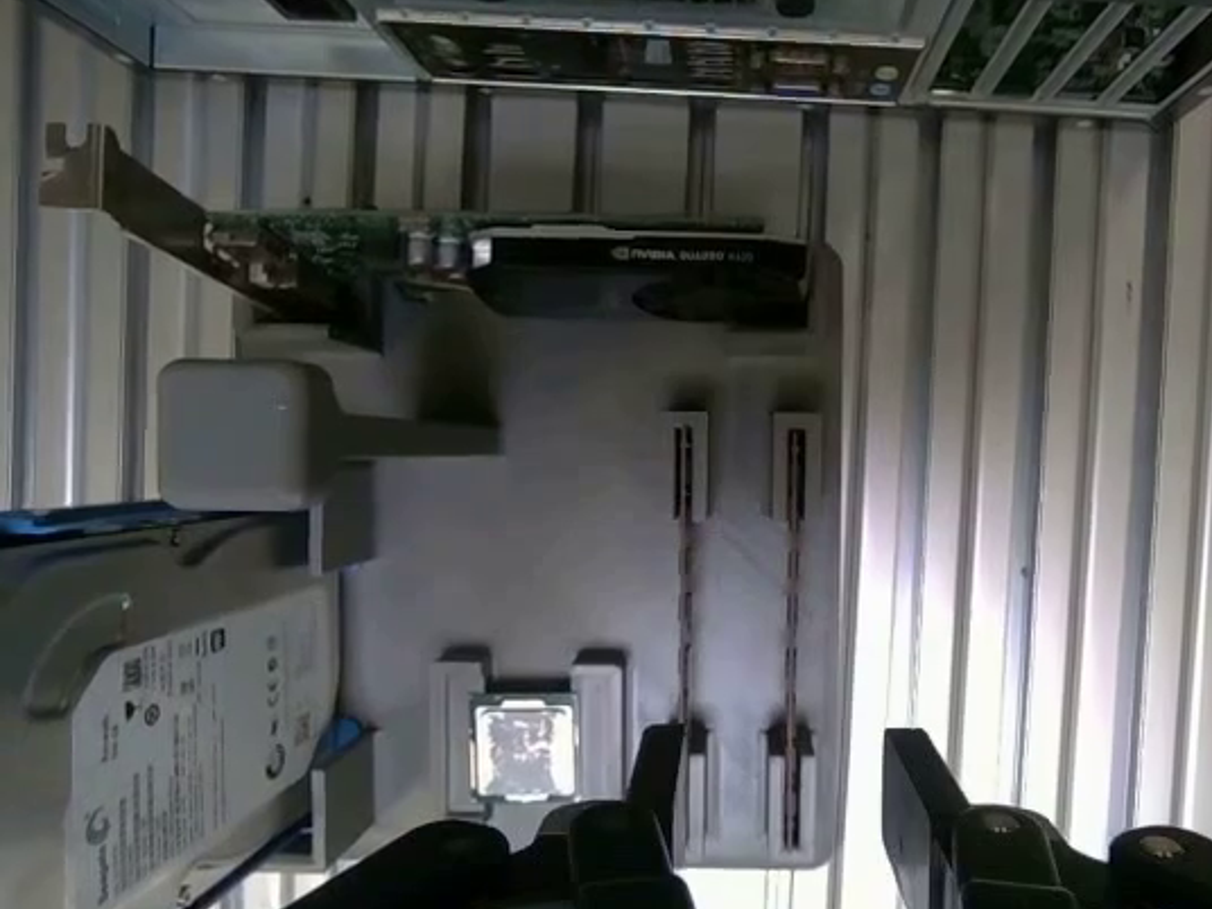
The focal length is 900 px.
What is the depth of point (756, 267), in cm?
23.0
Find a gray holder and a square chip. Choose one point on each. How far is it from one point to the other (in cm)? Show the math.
Gray holder: at (568, 537), depth ~ 30.4 cm
Square chip: at (523, 745), depth ~ 29.6 cm
Offset across the image ~ 7.0 cm
Depth offset = 30.4 - 29.6 = 0.8 cm
Total distance = sqrt(offset across the image**2 + depth offset**2) = sqrt(7.0**2 + 0.8**2) = 7.0 cm
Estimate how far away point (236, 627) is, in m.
0.245
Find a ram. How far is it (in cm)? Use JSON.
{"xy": [792, 604], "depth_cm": 30.2}
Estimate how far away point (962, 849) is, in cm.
10.3
